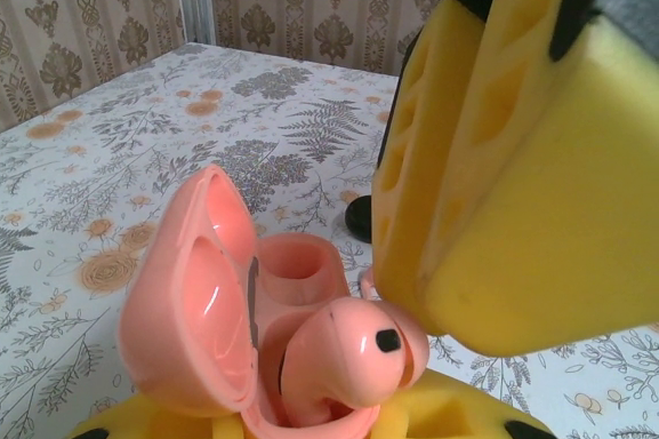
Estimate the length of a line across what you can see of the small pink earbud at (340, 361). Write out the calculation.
Physical size ≈ 1.4 cm
Edges: (322, 307), (356, 408)
Apparent size = √((356 − 322)² + (408 − 307)²) = 107 px
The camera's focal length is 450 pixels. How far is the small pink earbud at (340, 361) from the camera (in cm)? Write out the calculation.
Distance from the camera = focal length × physical size ÷ apparent size = 450 × 1.4 ÷ 107 = 5.9 cm
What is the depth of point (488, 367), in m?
0.27
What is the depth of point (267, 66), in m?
0.68
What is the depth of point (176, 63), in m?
0.68
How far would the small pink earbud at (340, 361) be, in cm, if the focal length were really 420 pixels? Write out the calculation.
Distance from the camera = focal length × physical size ÷ apparent size = 420 × 1.4 ÷ 107 = 5.5 cm
